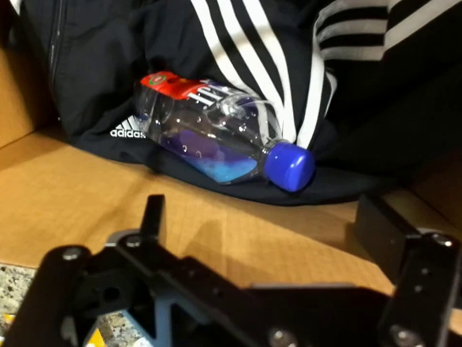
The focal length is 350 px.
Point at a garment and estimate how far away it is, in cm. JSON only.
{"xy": [104, 58], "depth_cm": 28.1}
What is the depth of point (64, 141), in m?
0.35
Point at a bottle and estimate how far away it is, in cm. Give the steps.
Pixel: (219, 127)
Opposite edges: (210, 178), (237, 89)
Apparent size = sqrt((237 - 210)^2 + (178 - 89)^2) = 93 px
Physical size: about 7.0 cm
Depth = focal length * physical size / apparent size = 350 * 7.0 / 93 = 26.3 cm
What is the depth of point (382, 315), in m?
0.08
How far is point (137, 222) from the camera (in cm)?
23.0
